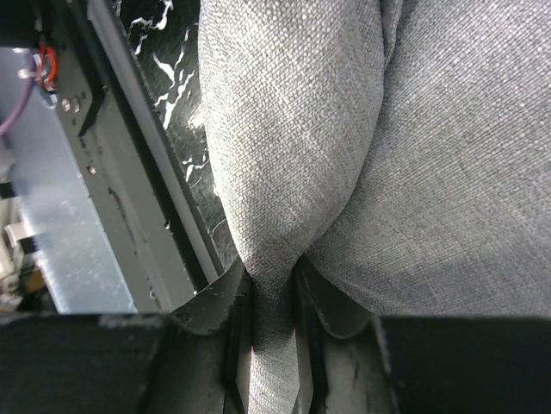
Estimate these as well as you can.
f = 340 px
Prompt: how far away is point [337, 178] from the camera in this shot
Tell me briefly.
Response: Approximately 4.2 inches.

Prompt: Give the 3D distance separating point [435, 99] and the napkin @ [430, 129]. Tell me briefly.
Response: Roughly 0.3 inches in a straight line.

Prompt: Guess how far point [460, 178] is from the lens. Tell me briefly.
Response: About 3.7 inches from the camera.

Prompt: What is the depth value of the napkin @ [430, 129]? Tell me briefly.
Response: That's 3.8 inches.

